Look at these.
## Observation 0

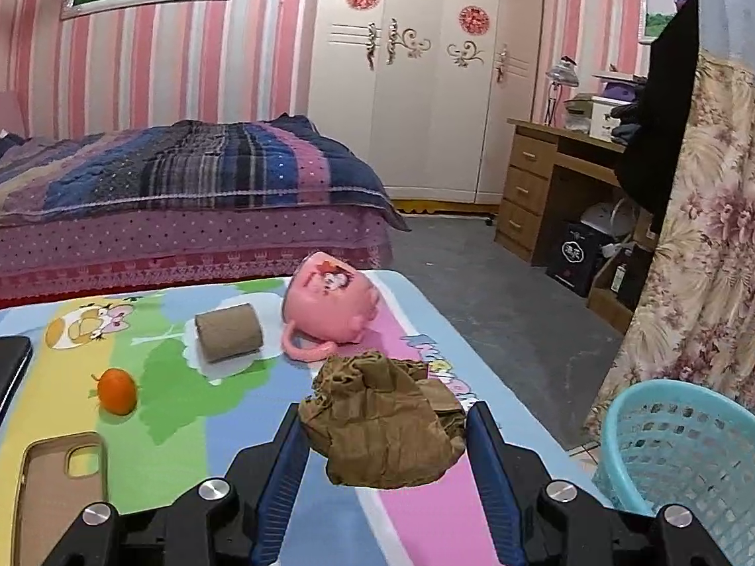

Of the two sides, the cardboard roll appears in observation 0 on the left.
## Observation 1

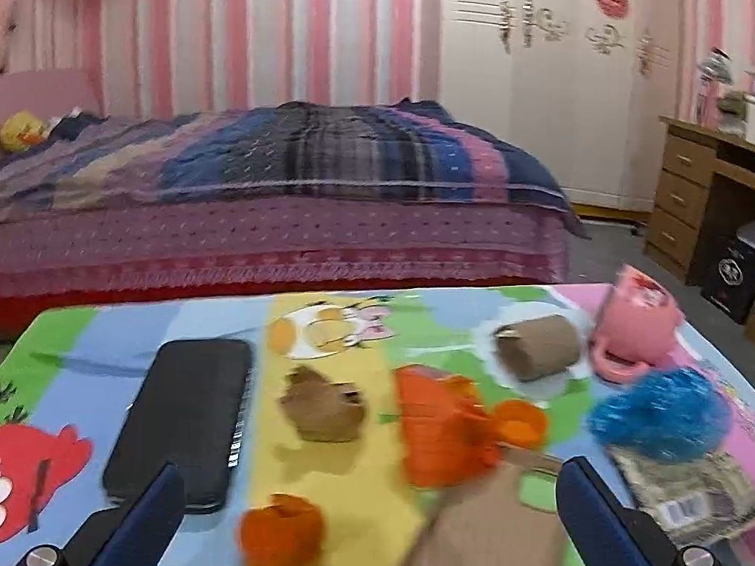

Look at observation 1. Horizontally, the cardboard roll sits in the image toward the right.
